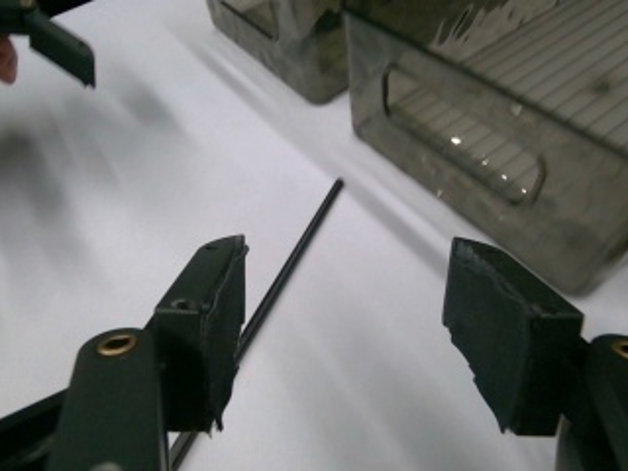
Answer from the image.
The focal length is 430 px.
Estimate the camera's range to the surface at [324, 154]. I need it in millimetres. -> Looks like 250 millimetres.
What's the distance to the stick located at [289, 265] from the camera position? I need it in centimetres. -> 20.7 centimetres or so.
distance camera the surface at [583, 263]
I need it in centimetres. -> 16.2 centimetres or so.
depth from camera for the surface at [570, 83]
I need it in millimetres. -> The depth is 256 millimetres.
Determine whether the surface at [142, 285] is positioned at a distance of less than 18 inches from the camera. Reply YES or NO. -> YES
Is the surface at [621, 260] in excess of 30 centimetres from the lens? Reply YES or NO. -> NO
